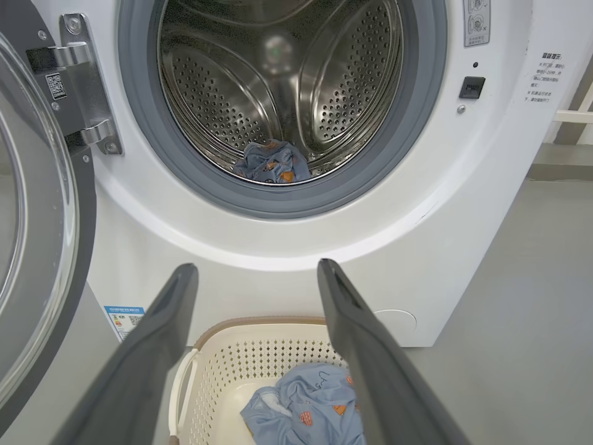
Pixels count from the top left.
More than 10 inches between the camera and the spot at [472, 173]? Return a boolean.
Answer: true
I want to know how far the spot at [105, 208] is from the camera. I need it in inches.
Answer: 13.9
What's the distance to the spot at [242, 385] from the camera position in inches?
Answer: 19.8
